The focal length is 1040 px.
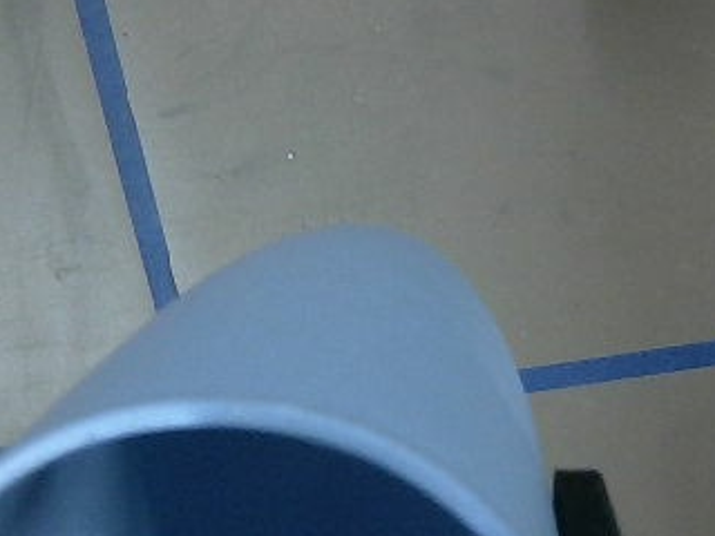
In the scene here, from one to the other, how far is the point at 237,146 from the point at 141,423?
237mm

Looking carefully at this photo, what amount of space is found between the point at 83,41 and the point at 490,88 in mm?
135

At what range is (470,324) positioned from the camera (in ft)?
0.820

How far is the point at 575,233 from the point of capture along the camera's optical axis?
353 mm

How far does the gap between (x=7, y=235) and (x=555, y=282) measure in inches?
7.52

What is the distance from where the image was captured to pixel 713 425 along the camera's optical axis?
37.3 centimetres

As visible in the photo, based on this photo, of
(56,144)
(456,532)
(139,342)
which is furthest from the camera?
(56,144)

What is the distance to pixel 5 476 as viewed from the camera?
13.1 cm

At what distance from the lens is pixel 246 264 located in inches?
8.72

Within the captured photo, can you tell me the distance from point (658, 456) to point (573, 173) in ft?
0.371

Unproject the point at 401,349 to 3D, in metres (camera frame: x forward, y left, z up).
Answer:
(0.165, -0.007, -0.013)

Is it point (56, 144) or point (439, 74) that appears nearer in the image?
point (439, 74)

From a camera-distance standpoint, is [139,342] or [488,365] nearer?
[139,342]

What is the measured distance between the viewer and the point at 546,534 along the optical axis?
13.3cm

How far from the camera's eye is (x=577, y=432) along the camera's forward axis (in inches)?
14.94

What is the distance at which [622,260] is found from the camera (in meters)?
0.355

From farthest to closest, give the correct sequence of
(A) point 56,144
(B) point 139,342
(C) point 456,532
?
1. (A) point 56,144
2. (C) point 456,532
3. (B) point 139,342

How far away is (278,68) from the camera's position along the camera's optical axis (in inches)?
13.53

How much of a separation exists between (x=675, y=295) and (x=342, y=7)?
0.498 feet

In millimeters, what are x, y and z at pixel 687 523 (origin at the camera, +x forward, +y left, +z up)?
(388, -123, -96)

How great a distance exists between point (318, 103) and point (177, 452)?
0.177 meters

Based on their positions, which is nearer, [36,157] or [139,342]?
[139,342]

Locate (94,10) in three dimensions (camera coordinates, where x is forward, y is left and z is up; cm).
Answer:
(34.3, 8.6, 8.5)
